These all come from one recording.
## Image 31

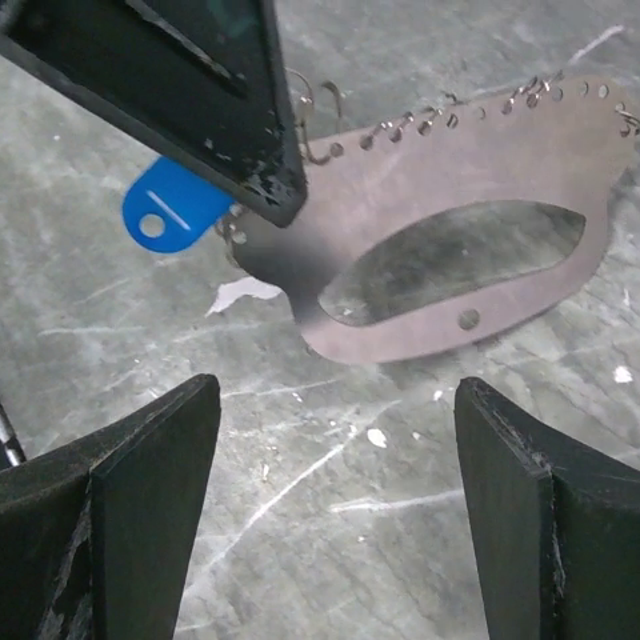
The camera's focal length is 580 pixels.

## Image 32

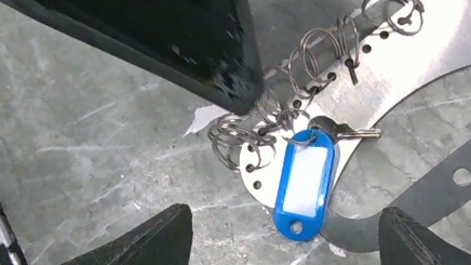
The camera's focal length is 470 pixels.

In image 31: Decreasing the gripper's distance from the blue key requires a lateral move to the left.
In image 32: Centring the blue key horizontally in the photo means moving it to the left.
